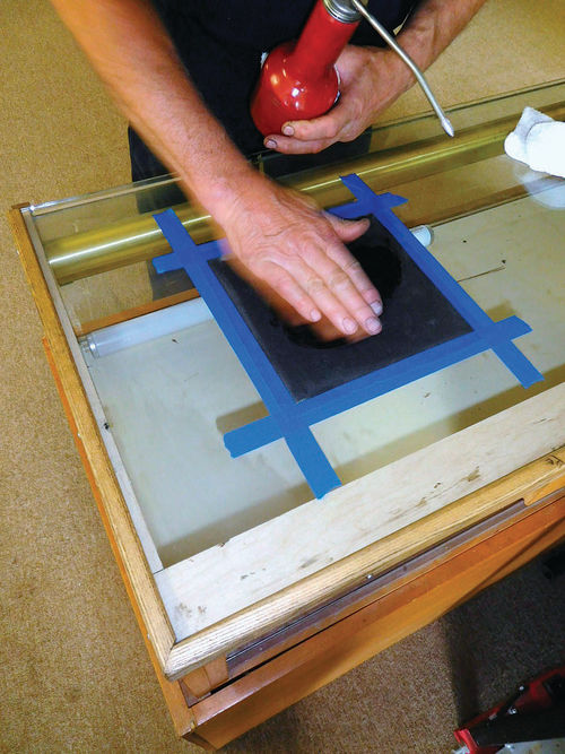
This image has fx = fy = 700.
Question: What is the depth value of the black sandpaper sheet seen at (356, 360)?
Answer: about 66.2 cm

